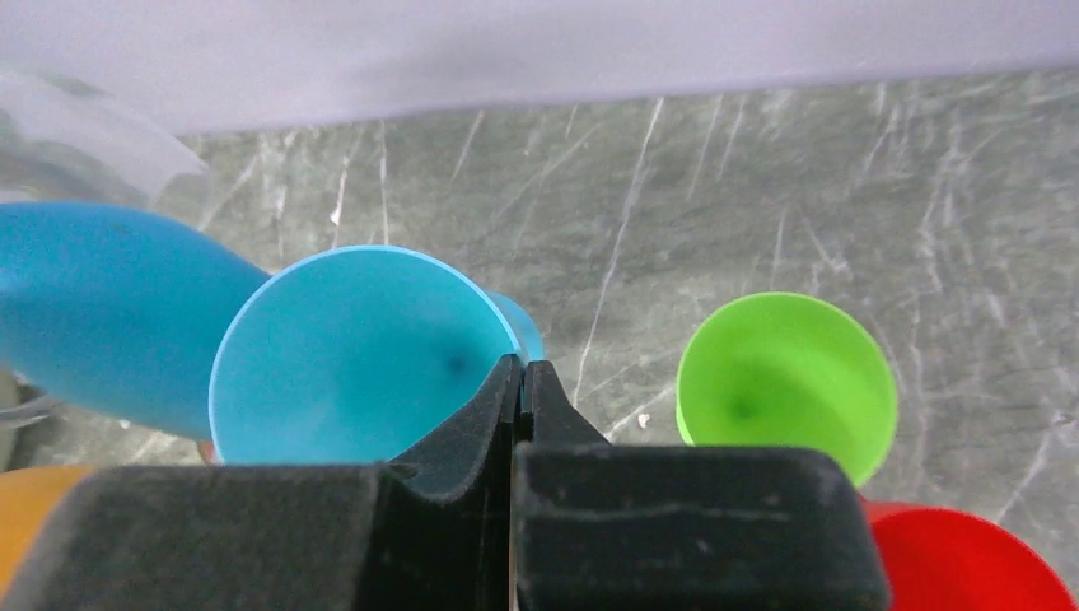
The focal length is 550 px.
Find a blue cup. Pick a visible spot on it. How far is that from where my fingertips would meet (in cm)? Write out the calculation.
Where the fingertips would meet: pixel (528, 372), depth: about 14.9 cm
Blue cup: pixel (125, 292), depth: about 17.8 cm
Forward = object depth - fingertip depth = 17.8 - 14.9 = 2.9 cm
Right of the fingertips: about -13.2 cm
Down from the fingertips: about -2.2 cm
Total distance = sqrt(forward^2 + right^2 + down^2) = sqrt(2.9^2 + (-13.2)^2 + (-2.2)^2) = 13.7 cm
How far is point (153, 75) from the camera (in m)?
0.457
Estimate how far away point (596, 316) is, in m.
0.409
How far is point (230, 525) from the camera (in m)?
0.031
